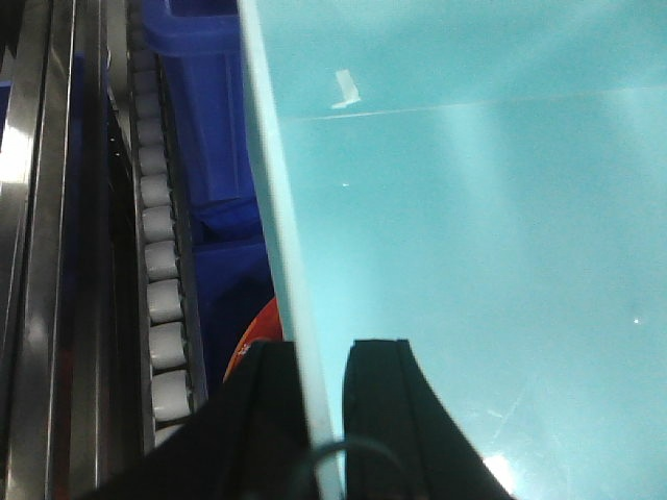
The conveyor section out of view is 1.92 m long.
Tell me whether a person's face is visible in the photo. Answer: No, none is visible.
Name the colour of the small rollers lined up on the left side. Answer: Light grey
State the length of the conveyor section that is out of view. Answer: 1.92 m
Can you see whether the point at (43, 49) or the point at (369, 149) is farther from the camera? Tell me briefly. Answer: That's the point at (43, 49).
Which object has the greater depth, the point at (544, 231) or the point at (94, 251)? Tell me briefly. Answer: The point at (94, 251) is the more distant one.
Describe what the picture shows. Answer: A close view looks down past dark gripper fingers at a pale turquoise bin, with a row of grey rollers, metal rails, deep blue containers and part of a red object to its left.
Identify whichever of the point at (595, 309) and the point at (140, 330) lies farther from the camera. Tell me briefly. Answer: The point at (140, 330) is deeper.
